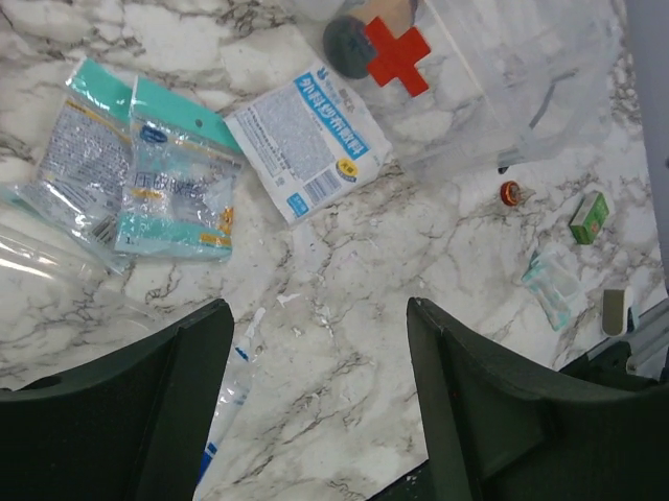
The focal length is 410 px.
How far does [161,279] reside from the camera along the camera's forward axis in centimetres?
25.0

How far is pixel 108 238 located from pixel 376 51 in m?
0.206

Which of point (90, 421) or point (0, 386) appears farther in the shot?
point (0, 386)

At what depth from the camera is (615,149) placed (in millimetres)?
557

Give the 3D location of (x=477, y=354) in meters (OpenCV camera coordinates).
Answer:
(0.031, 0.022, 0.091)

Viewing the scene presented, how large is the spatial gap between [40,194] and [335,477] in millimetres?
270

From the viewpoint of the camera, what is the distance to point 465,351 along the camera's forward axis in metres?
0.092

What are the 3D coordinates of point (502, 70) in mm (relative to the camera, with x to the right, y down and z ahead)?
(174, -198, 432)

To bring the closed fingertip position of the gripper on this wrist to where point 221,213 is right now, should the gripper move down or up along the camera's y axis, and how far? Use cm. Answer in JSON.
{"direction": "up", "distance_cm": 4.5}

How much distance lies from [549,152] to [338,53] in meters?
0.162

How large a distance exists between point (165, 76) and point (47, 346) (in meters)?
0.173

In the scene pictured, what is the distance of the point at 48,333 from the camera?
0.220 metres

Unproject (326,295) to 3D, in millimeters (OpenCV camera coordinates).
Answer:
(-9, 30, 311)

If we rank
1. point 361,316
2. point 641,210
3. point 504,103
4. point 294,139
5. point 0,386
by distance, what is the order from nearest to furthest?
point 0,386 → point 504,103 → point 294,139 → point 361,316 → point 641,210

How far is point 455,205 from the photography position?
1.270 feet

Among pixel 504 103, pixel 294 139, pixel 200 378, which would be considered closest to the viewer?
pixel 200 378

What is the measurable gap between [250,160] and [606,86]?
542mm

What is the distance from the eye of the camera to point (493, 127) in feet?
0.875

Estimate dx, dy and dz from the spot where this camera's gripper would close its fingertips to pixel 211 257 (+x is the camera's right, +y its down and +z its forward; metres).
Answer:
(-0.071, -0.018, 0.103)

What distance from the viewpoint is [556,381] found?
7.4 cm

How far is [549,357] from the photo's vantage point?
0.460m

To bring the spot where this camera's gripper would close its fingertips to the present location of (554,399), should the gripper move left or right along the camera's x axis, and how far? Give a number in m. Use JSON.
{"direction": "right", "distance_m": 0.036}

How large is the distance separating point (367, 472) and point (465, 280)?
7.52 inches

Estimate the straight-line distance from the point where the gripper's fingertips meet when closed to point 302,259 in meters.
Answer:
0.154

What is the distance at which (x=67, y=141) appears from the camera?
0.694 feet

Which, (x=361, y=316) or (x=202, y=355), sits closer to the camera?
(x=202, y=355)

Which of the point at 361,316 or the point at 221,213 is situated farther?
the point at 361,316
